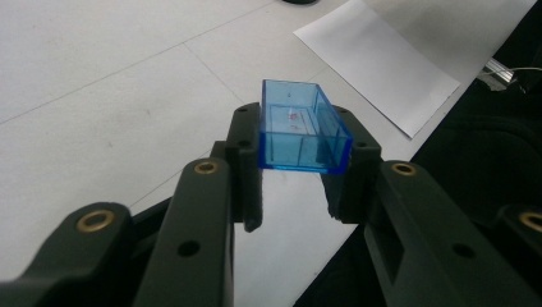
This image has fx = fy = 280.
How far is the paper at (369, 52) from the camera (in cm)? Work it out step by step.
True span ≈ 14.5 cm
Edges: (326, 15), (435, 110)
Span in pixels = √((435 - 326)² + (110 - 15)²) = 145 px
Distance = focal length × true span / span in pixels = 280 × 14.5 / 145 = 28.0 cm
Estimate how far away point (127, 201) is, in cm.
16.5
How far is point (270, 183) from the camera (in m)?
0.19
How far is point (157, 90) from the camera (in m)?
0.20
